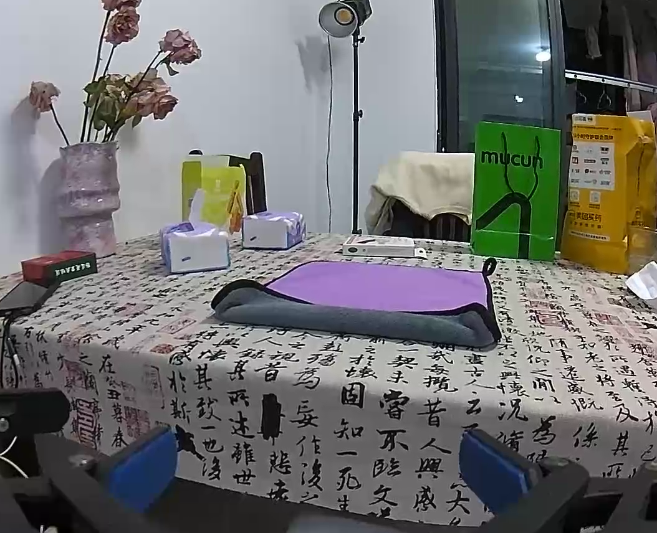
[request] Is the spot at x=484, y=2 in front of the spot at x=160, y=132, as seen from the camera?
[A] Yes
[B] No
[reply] [B] No
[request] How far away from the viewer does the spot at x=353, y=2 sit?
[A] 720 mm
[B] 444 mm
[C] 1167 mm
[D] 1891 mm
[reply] [D] 1891 mm
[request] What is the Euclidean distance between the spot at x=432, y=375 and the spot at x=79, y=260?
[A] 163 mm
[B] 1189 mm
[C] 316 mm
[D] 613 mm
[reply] [D] 613 mm
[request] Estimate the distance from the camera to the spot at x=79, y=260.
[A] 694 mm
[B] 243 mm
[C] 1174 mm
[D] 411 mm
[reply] [A] 694 mm
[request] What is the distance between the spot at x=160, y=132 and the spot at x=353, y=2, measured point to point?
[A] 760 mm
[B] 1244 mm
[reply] [B] 1244 mm
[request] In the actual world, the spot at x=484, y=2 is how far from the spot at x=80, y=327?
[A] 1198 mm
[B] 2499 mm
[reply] [B] 2499 mm
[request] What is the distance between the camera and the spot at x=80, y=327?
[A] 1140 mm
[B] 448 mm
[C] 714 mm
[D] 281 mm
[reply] [B] 448 mm
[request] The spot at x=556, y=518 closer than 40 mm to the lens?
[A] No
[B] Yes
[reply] [A] No
